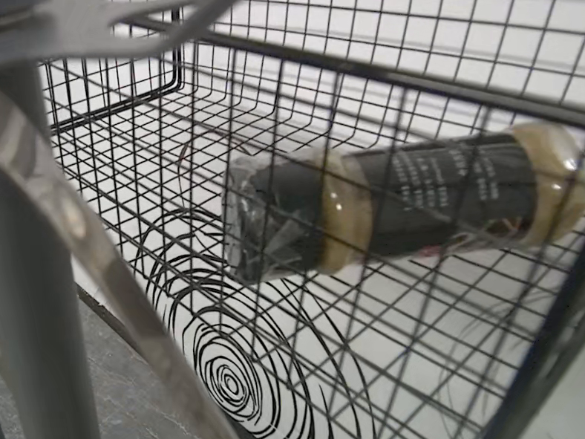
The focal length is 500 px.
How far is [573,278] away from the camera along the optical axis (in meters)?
0.094

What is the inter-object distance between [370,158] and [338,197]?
0.019 meters

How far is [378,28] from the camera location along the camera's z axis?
293 millimetres

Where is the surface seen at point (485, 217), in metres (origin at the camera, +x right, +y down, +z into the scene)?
(0.056, 0.000, 0.186)

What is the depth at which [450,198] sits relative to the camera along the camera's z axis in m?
0.183

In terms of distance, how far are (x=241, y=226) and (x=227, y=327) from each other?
1.138 feet

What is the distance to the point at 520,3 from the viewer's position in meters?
0.254

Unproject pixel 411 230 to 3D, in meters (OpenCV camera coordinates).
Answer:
(0.034, 0.004, 0.180)

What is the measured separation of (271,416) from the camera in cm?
49.1

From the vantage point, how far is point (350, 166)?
176 millimetres

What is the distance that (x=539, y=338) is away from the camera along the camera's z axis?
10.0 cm

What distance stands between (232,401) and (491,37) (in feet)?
1.262

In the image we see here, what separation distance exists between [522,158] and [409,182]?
0.035 m

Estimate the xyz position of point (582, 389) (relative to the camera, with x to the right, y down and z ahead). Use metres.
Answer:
(0.141, 0.085, 0.319)

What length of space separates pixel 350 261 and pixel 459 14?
0.143 metres

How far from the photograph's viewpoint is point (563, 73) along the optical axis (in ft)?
0.834

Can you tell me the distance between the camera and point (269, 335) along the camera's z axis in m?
0.455
